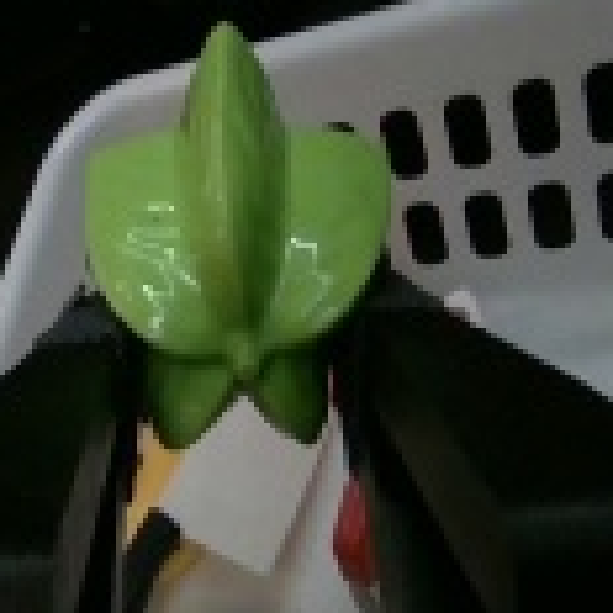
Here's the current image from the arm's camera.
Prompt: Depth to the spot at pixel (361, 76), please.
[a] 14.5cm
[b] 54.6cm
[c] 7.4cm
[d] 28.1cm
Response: [d]

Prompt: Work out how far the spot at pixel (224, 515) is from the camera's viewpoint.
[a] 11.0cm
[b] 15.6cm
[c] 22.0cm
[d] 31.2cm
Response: [d]

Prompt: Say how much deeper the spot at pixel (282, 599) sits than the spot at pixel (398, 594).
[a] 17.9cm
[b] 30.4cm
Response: [a]

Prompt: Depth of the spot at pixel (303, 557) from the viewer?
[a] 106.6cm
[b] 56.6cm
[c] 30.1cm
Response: [c]

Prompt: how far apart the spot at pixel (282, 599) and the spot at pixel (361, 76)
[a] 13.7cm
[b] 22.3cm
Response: [a]

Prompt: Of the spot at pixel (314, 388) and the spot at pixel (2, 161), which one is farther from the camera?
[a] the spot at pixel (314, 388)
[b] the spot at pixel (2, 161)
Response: [b]

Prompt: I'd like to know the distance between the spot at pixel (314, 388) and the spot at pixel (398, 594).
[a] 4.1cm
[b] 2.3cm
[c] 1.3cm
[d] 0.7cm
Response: [b]

